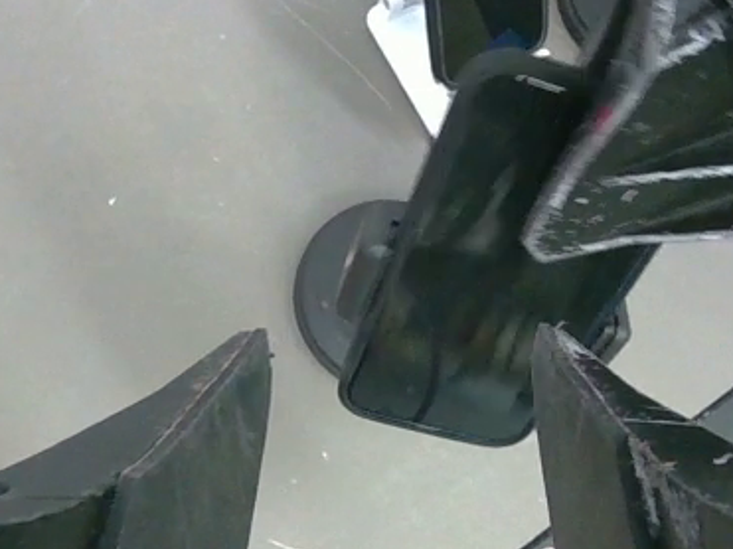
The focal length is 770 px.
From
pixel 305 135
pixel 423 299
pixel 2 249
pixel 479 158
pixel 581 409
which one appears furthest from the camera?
pixel 305 135

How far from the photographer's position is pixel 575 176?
0.635ft

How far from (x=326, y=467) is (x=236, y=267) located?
0.122m

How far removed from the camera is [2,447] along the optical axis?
1.317 feet

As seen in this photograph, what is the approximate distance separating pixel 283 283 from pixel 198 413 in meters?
0.343

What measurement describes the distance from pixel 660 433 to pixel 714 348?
1.411 ft

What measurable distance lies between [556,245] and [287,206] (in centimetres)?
26.2

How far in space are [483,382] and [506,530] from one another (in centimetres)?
21.4

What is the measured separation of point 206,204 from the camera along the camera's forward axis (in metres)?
0.447

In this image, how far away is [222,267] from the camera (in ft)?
1.446

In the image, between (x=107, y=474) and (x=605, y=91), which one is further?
(x=605, y=91)

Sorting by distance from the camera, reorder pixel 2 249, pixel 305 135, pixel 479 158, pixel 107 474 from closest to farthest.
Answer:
pixel 107 474
pixel 479 158
pixel 2 249
pixel 305 135

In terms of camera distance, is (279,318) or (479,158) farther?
(279,318)

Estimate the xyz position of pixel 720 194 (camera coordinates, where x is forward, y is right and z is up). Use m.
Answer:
(0.185, 0.087, 0.020)

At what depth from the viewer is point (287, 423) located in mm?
427

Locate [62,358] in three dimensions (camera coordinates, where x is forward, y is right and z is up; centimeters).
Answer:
(41.6, -16.1, -4.4)

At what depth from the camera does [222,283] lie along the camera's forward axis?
439 mm

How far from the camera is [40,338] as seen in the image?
0.416 meters

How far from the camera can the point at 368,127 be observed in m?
0.475

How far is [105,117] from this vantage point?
1.475 feet

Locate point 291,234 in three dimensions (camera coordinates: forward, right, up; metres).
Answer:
(0.452, -0.043, 0.024)

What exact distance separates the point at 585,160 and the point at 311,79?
1.033ft

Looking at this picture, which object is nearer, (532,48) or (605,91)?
(605,91)
